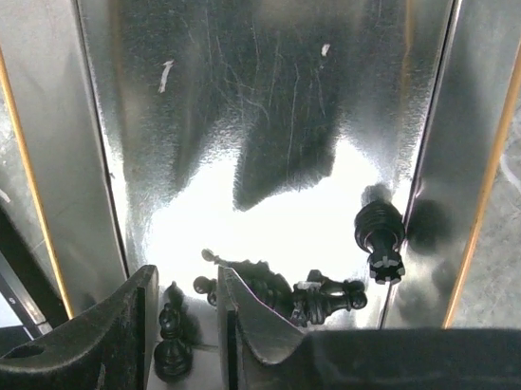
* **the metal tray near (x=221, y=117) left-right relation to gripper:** right
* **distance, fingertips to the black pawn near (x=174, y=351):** 6.5 cm
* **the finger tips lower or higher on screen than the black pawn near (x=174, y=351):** higher
